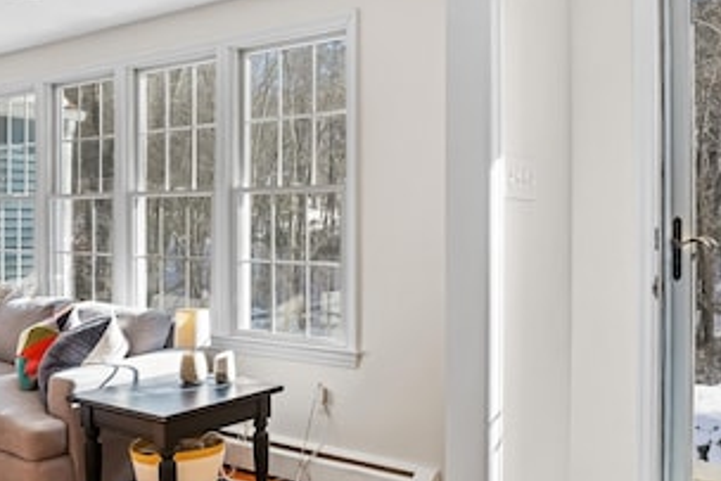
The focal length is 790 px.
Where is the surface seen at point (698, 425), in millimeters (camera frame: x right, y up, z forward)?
(1165, -637, 2622)

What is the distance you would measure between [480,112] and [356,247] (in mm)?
1603

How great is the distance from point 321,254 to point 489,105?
187 centimetres

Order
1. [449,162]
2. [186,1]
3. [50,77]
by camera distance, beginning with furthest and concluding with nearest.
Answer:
[50,77] > [186,1] > [449,162]

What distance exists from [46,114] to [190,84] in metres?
1.26

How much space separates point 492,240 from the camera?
2198 millimetres

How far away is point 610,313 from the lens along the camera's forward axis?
2592mm

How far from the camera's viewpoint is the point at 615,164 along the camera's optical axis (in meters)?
2.56

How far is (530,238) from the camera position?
2.42m

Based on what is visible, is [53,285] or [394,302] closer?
[394,302]

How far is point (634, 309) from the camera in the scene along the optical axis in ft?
8.32

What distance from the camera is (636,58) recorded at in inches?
98.5

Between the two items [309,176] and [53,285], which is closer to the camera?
[309,176]

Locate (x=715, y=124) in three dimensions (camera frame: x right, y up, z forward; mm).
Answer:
(1198, 393, 2552)

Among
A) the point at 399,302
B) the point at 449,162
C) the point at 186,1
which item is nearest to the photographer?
the point at 449,162

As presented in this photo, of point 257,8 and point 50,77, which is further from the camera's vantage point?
point 50,77

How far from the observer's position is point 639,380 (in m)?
2.53

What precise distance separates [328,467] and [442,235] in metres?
1.19

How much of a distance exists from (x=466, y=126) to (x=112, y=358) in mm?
2266

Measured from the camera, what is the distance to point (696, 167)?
2581 millimetres

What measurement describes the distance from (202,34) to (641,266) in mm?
2773

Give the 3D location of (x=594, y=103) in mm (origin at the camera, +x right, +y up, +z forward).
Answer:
(794, 467, 2602)

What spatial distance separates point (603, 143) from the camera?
2586 mm
